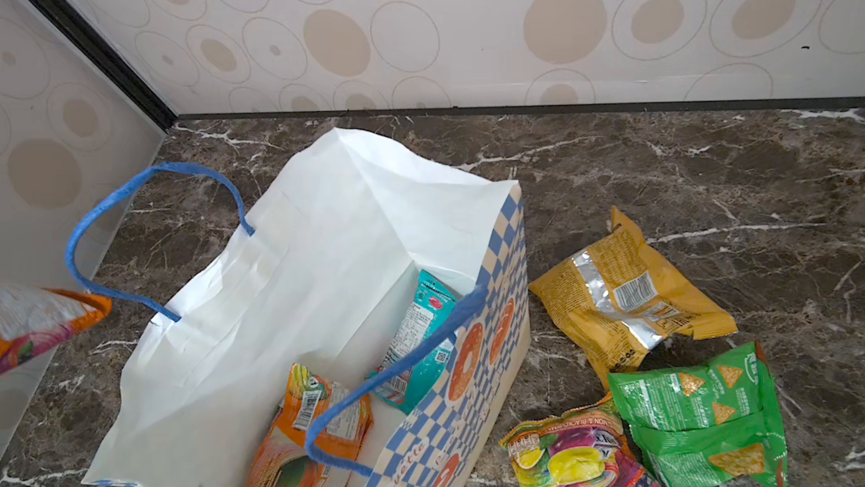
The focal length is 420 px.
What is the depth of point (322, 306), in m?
0.41
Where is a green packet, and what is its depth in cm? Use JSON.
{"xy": [700, 414], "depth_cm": 37.2}
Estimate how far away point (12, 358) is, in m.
0.28
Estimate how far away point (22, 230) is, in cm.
66.4
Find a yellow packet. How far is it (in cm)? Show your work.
Location: (616, 297)
Edges: (585, 352), (675, 268)
Size in the image = √((675 - 585)² + (352 - 268)²) = 123 px
Real size ≈ 13.0 cm
Depth = focal length · real size / size in the image = 420 · 13.0 / 123 = 44.4 cm
